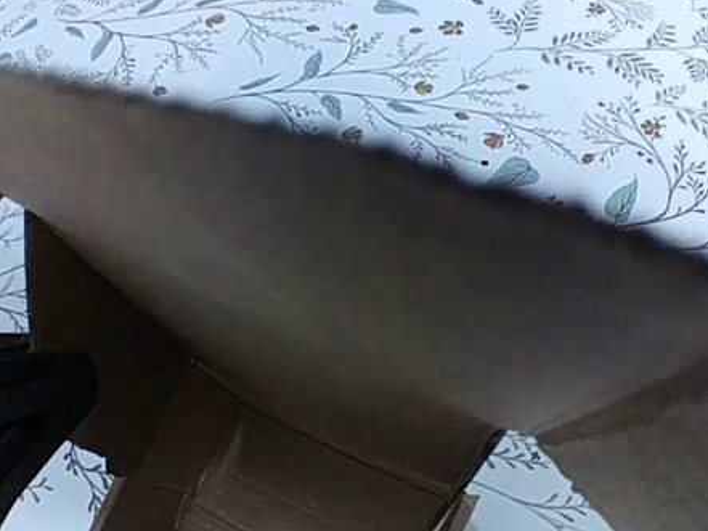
Check if the spot at pixel (431,16) is closer to camera than the spot at pixel (368,517).
(1) Yes (2) No
2
How far does the camera sit from the spot at pixel (219,498)?
(1) 20.9 centimeters (2) 30.9 centimeters
1
Which object, the spot at pixel (620,101) or the spot at pixel (310,466), has more distance to the camera?
(1) the spot at pixel (620,101) (2) the spot at pixel (310,466)
1
Is the spot at pixel (530,101) at less than 10 centimeters from the camera?
(1) Yes (2) No
2
Depth of the spot at pixel (684,53) from the viewer?
(1) 18.7 centimeters (2) 30.4 centimeters
2
How far is the spot at pixel (310,466) from the spot at pixel (431,16)?
(1) 28.8 centimeters (2) 17.4 centimeters
1
